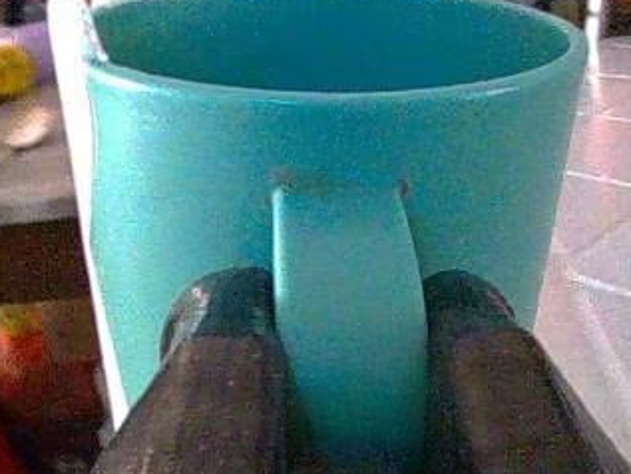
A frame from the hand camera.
1. which one closer to camera, point (96, 68) or point (8, 104)?
point (96, 68)
2. In this picture, how far from the camera is point (383, 174)? Report lengths in m.
0.095 m
3. Straight-line distance, point (383, 174) to point (524, 222)? Report lengths in m.
0.031 m
4. So how far away from us is point (524, 222) in this picture? Report lengths in m.
0.116 m
5. In this picture, how far from the camera is point (140, 100)? Report lengths in m.
0.097 m
6. What's the z-distance of point (510, 237) from the camera? Report lengths in m.
0.114 m
